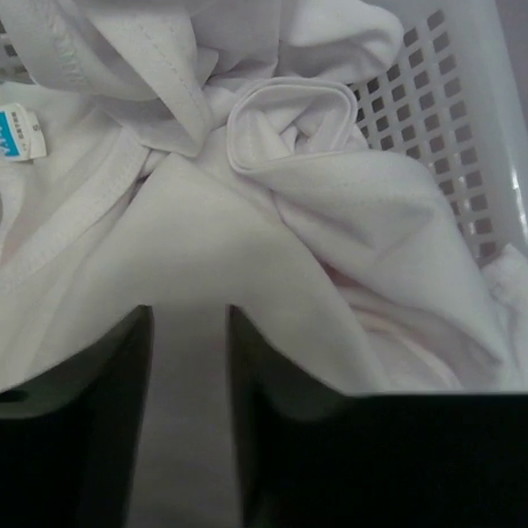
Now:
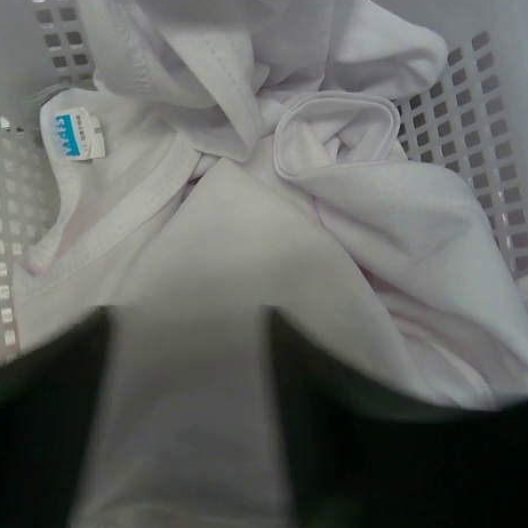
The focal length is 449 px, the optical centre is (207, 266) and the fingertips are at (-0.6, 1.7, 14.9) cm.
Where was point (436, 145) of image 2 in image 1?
[395, 130]
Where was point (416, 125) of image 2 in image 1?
[375, 109]
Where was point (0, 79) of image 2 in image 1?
out of view
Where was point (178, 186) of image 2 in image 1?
[126, 186]
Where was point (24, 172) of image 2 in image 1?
out of view
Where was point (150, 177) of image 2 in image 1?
[94, 177]
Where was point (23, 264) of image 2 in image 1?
out of view
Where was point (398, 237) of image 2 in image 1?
[360, 230]
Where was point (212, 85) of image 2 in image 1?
[149, 74]
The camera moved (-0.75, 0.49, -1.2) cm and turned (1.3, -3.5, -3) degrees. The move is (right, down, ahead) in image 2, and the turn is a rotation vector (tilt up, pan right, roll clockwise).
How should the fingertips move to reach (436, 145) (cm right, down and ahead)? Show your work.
Match in image 1: (395, 130)
Lens distortion: small
Corrected for the turn = (395, 130) rotated by (-1.3, 3.5, 3) degrees = (434, 148)
Disparity in y = 148 − 145 = 3 px, too small to triangulate
Estimated depth ≈ 23.2 cm
Right of the camera ≈ 12.0 cm
Down from the camera ≈ -6.3 cm
From the fingertips = (right, down, depth) − fingertips = (12.0, -6.3, 23.2) − (-0.6, 1.7, 14.9) = (12.6, -8.0, 8.3) cm
Is that point where the fingertips would close? no
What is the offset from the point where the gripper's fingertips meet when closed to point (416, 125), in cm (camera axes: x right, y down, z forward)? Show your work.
Match in image 1: (375, 109)
Lens distortion: small
Corrected for the turn = (375, 109) rotated by (-1.3, 3.5, 3) degrees = (414, 126)
Disparity in x = 414 − 416 = -2 px, too small to triangulate
Estimated depth ≈ 24.6 cm
Right of the camera ≈ 11.6 cm
Down from the camera ≈ -7.8 cm
From the fingertips = (right, down, depth) − fingertips = (11.6, -7.8, 24.6) − (-0.6, 1.7, 14.9) = (12.2, -9.5, 9.7) cm
Is that point where the fingertips would close? no
